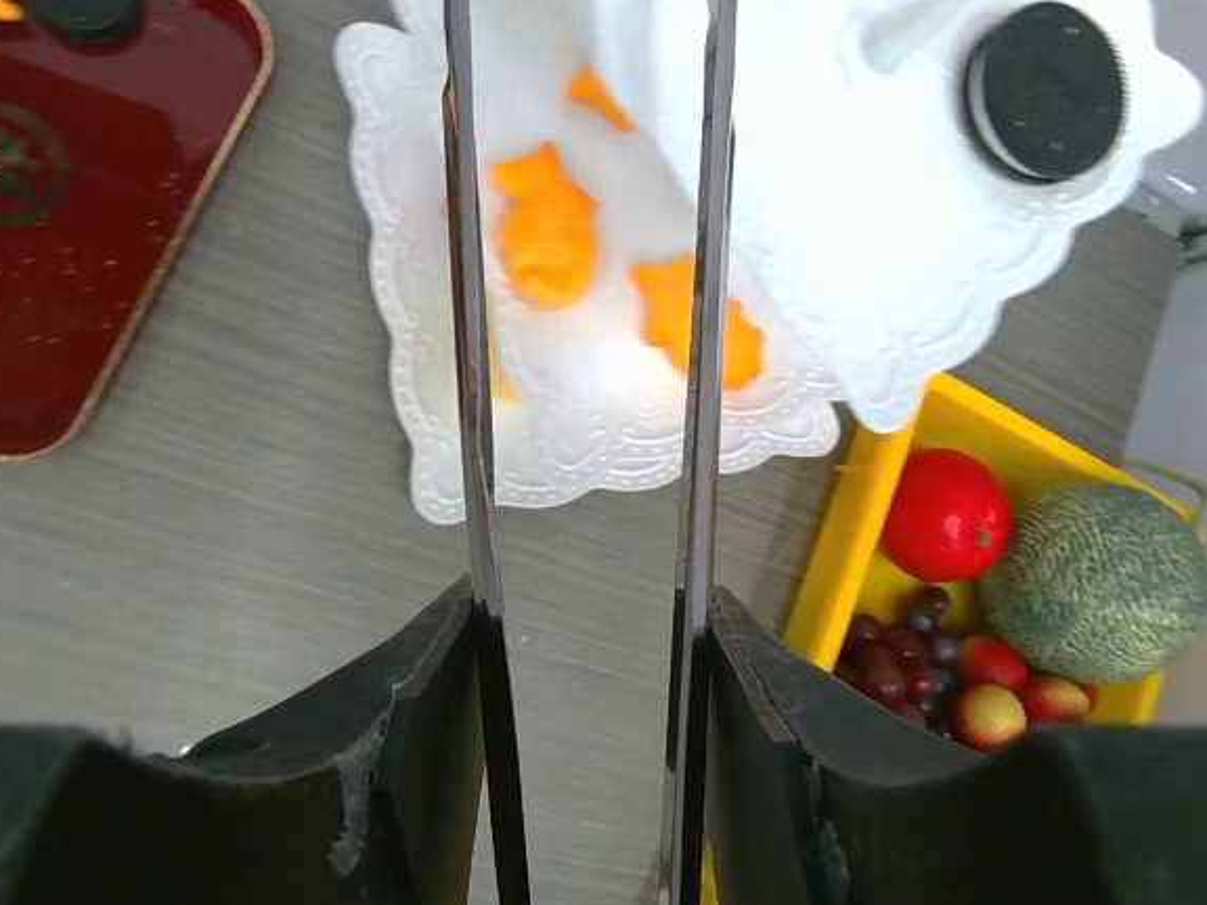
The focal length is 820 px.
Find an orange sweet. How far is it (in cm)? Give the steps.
Position in the image: (547, 231)
Endpoints: (541, 147), (552, 306)
Span in the image = sqrt((552 - 541)^2 + (306 - 147)^2) = 159 px
Real span: about 6.2 cm
Depth = focal length * real span / span in the image = 820 * 6.2 / 159 = 32.0 cm
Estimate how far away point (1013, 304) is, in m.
0.551
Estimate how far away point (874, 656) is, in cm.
44.6
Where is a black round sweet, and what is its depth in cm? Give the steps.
Position in the image: (1046, 91)
Endpoints: (989, 35), (1107, 154)
Span in the image = sqrt((1107 - 989)^2 + (154 - 35)^2) = 168 px
Real span: about 4.5 cm
Depth = focal length * real span / span in the image = 820 * 4.5 / 168 = 22.0 cm
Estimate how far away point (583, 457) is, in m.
0.307
